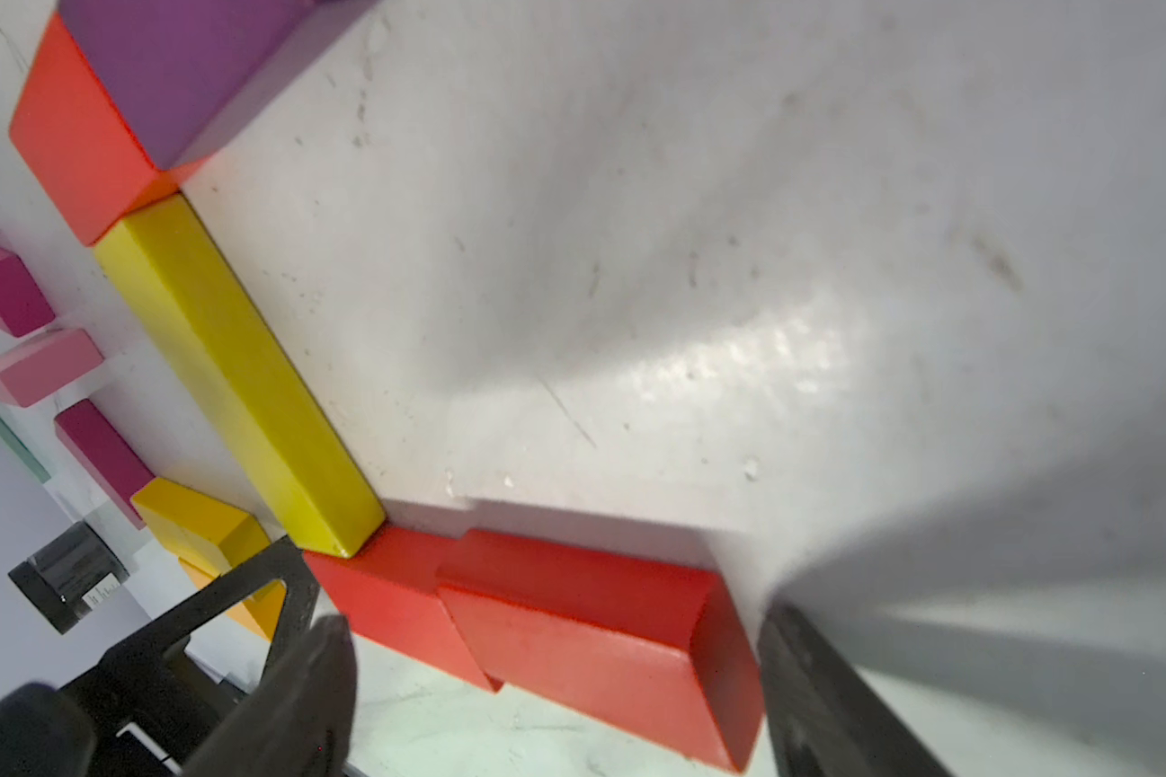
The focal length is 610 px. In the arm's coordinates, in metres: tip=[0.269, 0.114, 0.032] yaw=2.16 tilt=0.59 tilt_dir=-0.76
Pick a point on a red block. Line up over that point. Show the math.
Red block: at (619, 636)
Going straight down, the gripper lands at: (596, 580)
Error right in the picture ~ 0.007 m
Error up in the picture ~ -0.001 m
Picture right, in the arm's axes = (cos(yaw), sin(yaw)) = (cos(2.16), sin(2.16)) = (-0.556, 0.831)
Picture up, in the arm's axes = (-sin(yaw), cos(yaw)) = (-0.831, -0.556)
Move = error right * picture right + error up * picture up = 0.007 * (-0.556, 0.831) + (-0.001) * (-0.831, -0.556) = (-0.003, 0.006) m
Goal = tip + move = (0.269, 0.114) + (-0.003, 0.006) = (0.266, 0.120) m
Distance to move = sqrt((-0.003)**2 + 0.006**2) = 0.007 m
Already lined up (within 0.02 m)? 0.007 < 0.02, so yes
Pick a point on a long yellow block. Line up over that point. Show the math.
Long yellow block: at (158, 254)
Going straight down, the gripper lands at: (596, 580)
Error right in the picture ~ -0.105 m
Error up in the picture ~ 0.030 m
Picture right, in the arm's axes = (cos(yaw), sin(yaw)) = (cos(2.16), sin(2.16)) = (-0.556, 0.831)
Picture up, in the arm's axes = (-sin(yaw), cos(yaw)) = (-0.831, -0.556)
Move = error right * picture right + error up * picture up = -0.105 * (-0.556, 0.831) + 0.030 * (-0.831, -0.556) = (0.033, -0.104) m
Goal = tip + move = (0.269, 0.114) + (0.033, -0.104) = (0.302, 0.010) m
Distance to move = sqrt(0.033**2 + (-0.104)**2) = 0.109 m
Already lined up (within 0.02 m)? 0.109 >= 0.02, so no
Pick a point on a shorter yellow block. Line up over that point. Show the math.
Shorter yellow block: at (200, 527)
Going straight down, the gripper lands at: (596, 580)
Error right in the picture ~ -0.168 m
Error up in the picture ~ -0.103 m (measured parallel to the ground, though from here the point appears above the landing spot)
Picture right, in the arm's axes = (cos(yaw), sin(yaw)) = (cos(2.16), sin(2.16)) = (-0.556, 0.831)
Picture up, in the arm's axes = (-sin(yaw), cos(yaw)) = (-0.831, -0.556)
Move = error right * picture right + error up * picture up = -0.168 * (-0.556, 0.831) + (-0.103) * (-0.831, -0.556) = (0.179, -0.082) m
Goal = tip + move = (0.269, 0.114) + (0.179, -0.082) = (0.448, 0.032) m
Distance to move = sqrt(0.179**2 + (-0.082)**2) = 0.197 m
Already lined up (within 0.02 m)? 0.197 >= 0.02, so no
